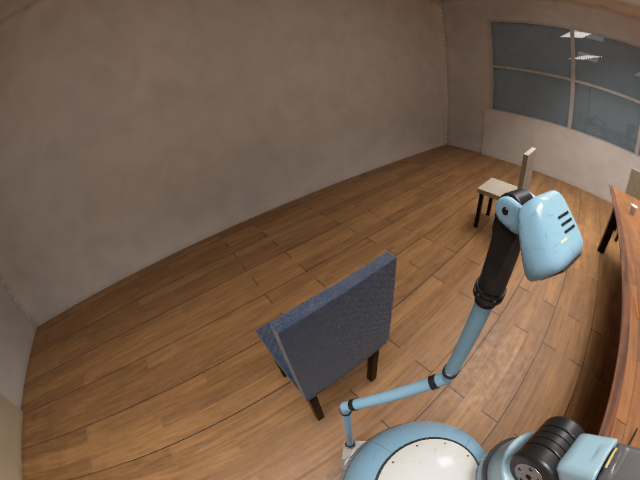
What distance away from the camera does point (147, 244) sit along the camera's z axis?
105.66 inches

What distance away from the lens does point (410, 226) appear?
9.207 feet

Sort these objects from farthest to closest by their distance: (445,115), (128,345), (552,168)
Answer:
(445,115) → (552,168) → (128,345)

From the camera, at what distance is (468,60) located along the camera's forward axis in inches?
159.50

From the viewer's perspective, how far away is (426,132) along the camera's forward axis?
4971 millimetres

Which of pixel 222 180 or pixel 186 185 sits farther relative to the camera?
pixel 222 180

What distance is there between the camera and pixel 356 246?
2.62m

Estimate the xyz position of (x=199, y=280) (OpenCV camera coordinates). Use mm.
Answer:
(-1225, 412, 2452)

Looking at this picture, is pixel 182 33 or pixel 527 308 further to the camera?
pixel 182 33

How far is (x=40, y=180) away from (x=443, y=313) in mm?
4072

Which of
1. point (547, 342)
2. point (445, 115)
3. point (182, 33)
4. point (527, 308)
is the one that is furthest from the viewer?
point (445, 115)

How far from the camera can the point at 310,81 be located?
308.1cm

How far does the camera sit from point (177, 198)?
107.30 inches

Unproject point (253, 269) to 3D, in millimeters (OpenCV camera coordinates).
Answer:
(-654, 290, 2510)

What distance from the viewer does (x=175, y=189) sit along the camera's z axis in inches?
105.10

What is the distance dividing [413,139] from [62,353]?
646.1 centimetres

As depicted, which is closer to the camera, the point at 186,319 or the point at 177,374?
the point at 177,374

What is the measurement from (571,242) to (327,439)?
1486mm

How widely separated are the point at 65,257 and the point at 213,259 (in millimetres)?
1928

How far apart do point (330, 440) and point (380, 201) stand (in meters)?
2.86

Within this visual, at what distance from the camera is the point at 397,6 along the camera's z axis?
10.511 feet

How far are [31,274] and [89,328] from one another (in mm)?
1144

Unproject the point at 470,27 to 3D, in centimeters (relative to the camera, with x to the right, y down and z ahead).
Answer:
(314.9, -444.6, 354.7)
